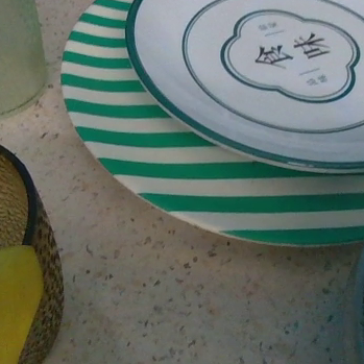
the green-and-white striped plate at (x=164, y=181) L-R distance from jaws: 1.4 inches to the left
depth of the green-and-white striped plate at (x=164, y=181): 7.3 inches
